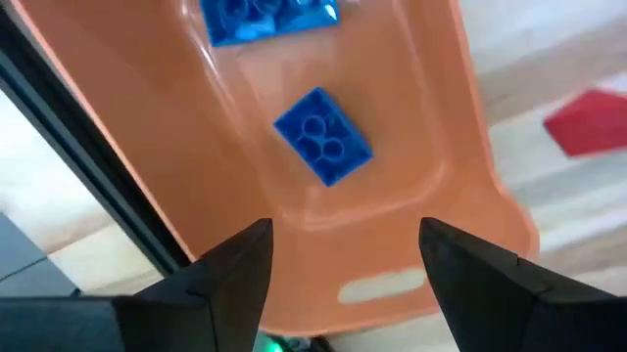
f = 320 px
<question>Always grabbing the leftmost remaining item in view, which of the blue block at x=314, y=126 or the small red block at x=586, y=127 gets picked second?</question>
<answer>the small red block</answer>
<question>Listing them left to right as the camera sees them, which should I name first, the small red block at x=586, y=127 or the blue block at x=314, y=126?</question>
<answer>the blue block</answer>
